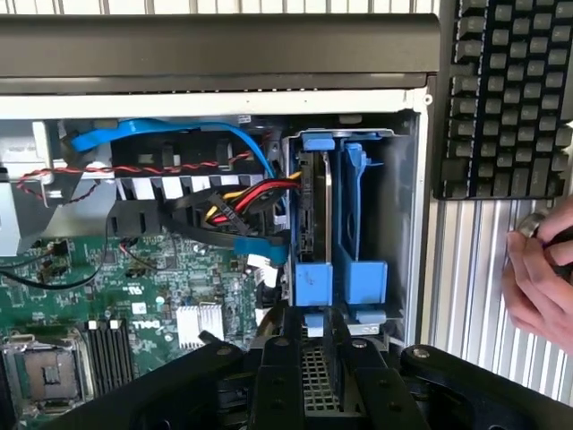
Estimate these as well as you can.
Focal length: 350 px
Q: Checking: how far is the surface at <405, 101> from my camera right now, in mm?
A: 178 millimeters
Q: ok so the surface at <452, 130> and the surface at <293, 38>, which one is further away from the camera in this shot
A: The surface at <452, 130>
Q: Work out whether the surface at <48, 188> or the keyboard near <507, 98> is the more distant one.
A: The keyboard near <507, 98>
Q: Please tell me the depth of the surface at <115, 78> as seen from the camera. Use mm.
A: 168 millimeters
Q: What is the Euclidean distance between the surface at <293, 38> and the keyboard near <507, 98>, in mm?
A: 249 millimeters
